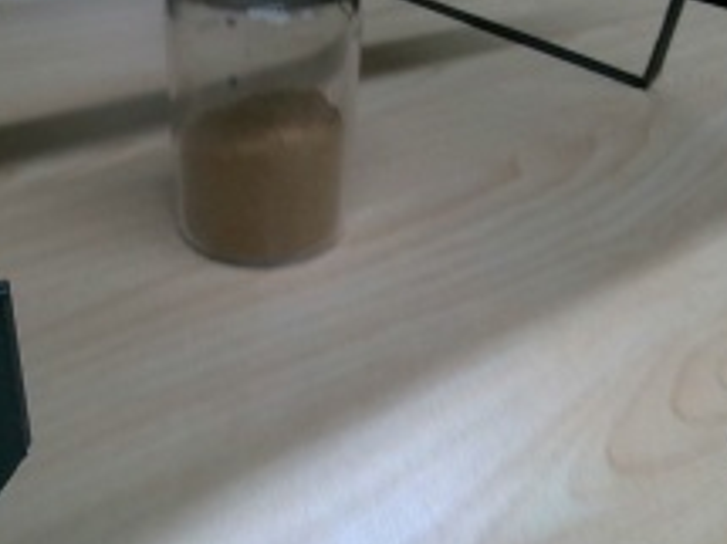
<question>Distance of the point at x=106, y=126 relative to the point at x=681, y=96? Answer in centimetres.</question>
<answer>Best guess: 24 centimetres.</answer>
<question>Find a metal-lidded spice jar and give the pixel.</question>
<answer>x=265, y=69</answer>
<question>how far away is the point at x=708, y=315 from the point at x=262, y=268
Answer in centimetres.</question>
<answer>Around 11 centimetres, point to point.</answer>
